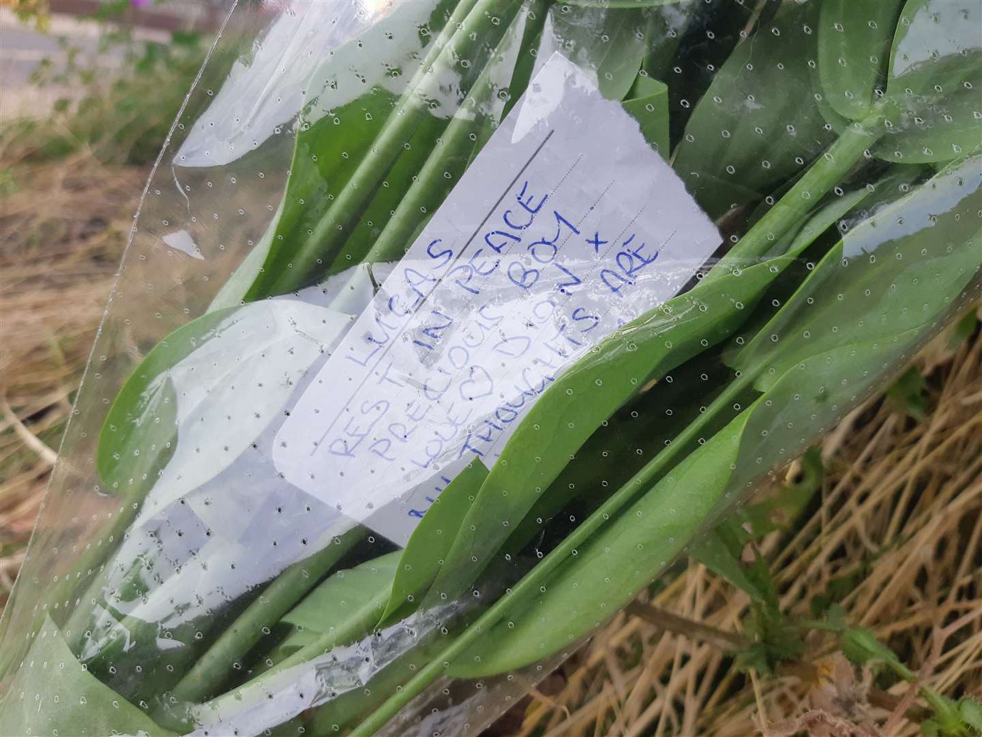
2cm of clearance, enough for the green plant stem at pixel (260,618)? -> yes
From end to end, how long is the white note card at pixel (493,301)? -> 12.6cm
Estimate the true distance between the green leaf at pixel (682,507) and the white note card at pixel (493,301). -> 7.2cm
How far is the green leaf at pixel (682,507) from me, looking through this camera? -> 33.7cm
